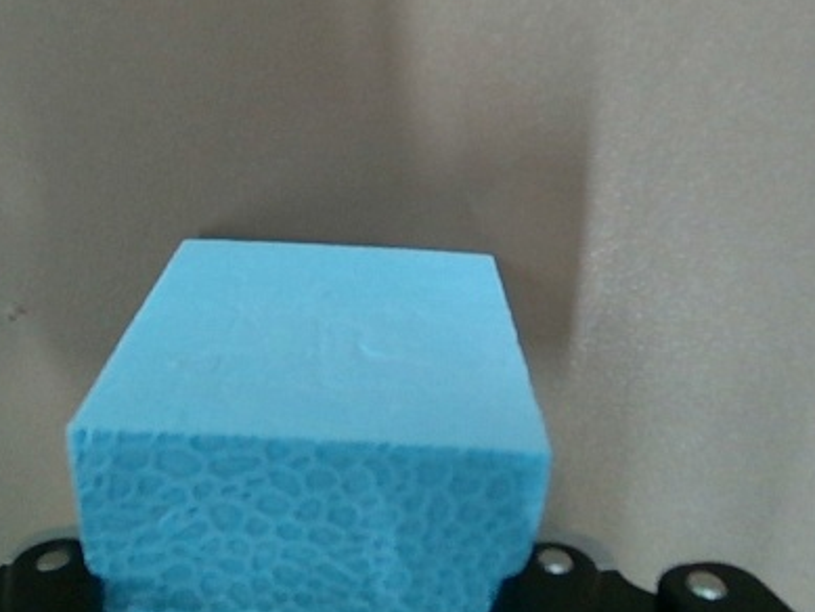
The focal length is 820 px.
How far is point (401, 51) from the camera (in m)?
0.140
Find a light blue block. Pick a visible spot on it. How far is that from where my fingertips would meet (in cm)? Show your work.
Where the fingertips would meet: pixel (324, 517), depth: about 16.4 cm
Light blue block: pixel (311, 453), depth: about 9.8 cm
Forward = object depth - fingertip depth = 9.8 - 16.4 = -6.6 cm
Right of the fingertips: about 0.3 cm
Down from the fingertips: about -3.3 cm
Total distance = sqrt(forward^2 + right^2 + down^2) = sqrt((-6.6)^2 + 0.3^2 + (-3.3)^2) = 7.4 cm
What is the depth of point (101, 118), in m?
0.147
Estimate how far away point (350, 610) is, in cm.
10.6
